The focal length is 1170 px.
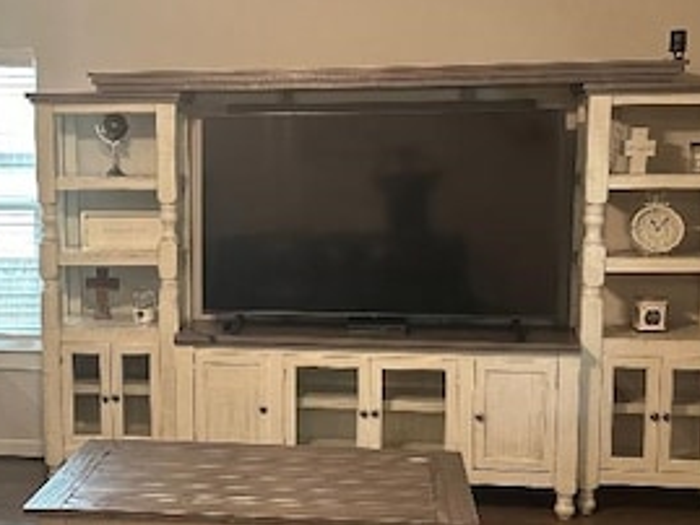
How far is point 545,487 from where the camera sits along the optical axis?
4994 millimetres

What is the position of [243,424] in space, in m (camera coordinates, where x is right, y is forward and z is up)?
(-0.46, 5.06, -0.71)

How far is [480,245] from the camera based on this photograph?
5.12 m

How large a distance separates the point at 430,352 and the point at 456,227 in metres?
0.56

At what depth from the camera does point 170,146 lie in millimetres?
5075

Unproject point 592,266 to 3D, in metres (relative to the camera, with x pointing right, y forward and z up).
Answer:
(0.98, 4.95, -0.02)

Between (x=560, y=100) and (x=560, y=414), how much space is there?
135 cm

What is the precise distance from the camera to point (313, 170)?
5.15 meters

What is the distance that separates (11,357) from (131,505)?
8.07 feet

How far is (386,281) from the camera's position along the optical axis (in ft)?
17.0

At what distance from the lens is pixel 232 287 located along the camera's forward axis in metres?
5.26

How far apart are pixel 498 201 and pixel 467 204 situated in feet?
0.42

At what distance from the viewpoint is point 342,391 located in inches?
202

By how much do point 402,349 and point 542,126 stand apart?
1099 millimetres

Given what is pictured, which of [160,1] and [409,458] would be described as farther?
[160,1]

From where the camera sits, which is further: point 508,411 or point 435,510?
point 508,411

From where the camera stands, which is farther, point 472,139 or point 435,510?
point 472,139

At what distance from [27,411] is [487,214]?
2.41 m

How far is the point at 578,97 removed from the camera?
16.9 ft

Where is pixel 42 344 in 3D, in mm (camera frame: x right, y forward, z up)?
(-1409, 5268, -376)

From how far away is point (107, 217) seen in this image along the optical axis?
5.33 m
